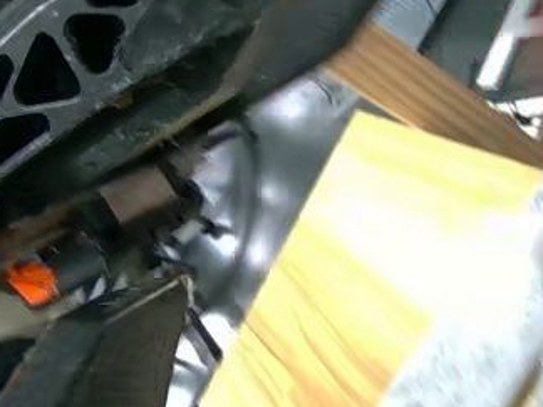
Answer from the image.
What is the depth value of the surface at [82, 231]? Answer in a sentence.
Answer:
The camera is 124 mm from the surface at [82, 231].
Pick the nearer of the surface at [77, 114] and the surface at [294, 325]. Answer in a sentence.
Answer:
The surface at [77, 114] is nearer the lens.
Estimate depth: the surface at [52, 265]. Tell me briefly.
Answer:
Approximately 124 mm.
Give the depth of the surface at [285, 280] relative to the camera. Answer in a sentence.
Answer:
That's 529 mm.
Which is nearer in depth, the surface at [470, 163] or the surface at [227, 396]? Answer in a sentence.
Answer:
The surface at [470, 163] is nearer.
